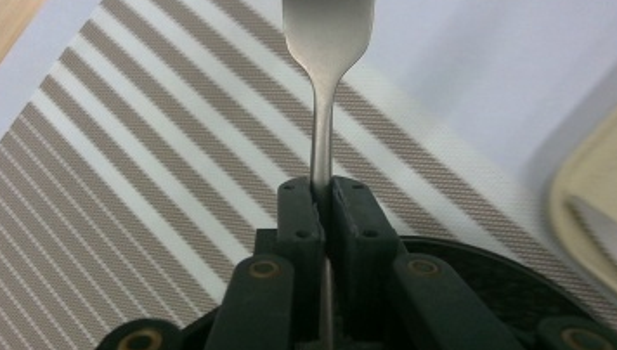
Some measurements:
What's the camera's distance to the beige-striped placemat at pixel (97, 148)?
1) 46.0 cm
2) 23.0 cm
2
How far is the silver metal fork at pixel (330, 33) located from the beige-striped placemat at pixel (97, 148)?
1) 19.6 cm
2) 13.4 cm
1
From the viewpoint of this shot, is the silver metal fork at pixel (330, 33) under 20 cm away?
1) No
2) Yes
2
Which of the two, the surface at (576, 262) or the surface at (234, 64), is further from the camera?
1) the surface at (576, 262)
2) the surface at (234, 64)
2
